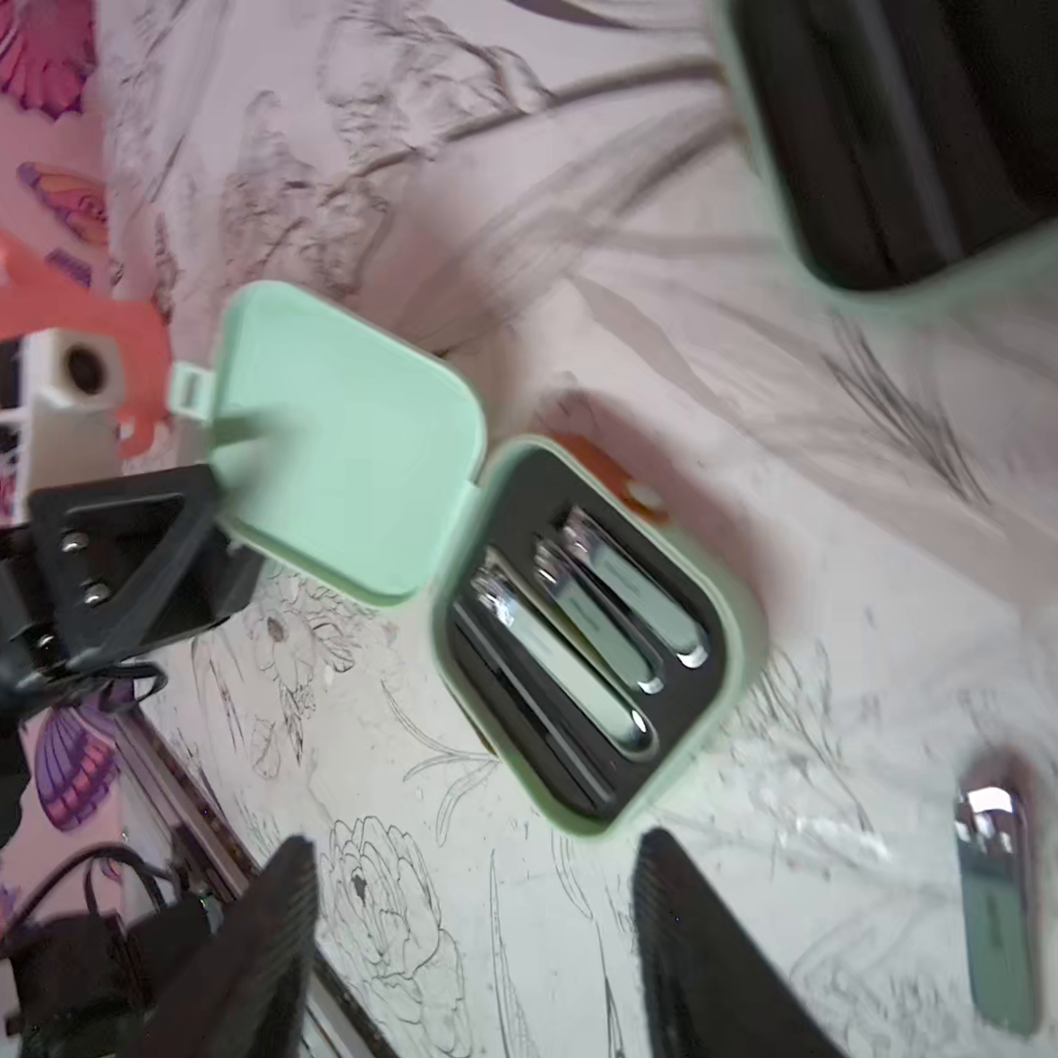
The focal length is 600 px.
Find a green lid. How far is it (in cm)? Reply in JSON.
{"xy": [348, 431], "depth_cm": 23.7}
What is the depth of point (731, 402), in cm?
17.5
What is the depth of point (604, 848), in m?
0.223
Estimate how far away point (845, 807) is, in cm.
16.2
